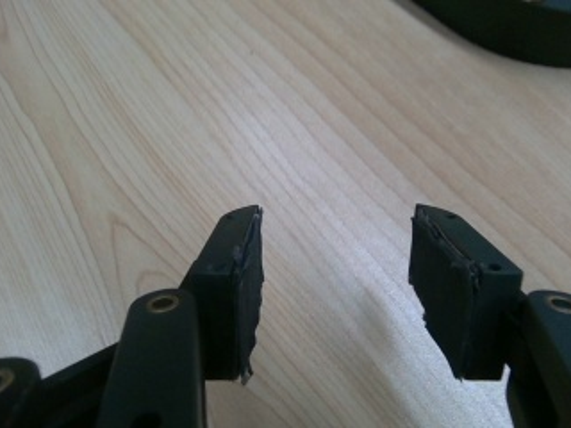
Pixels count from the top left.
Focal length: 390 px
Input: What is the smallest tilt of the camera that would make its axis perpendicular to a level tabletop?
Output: 24 deg
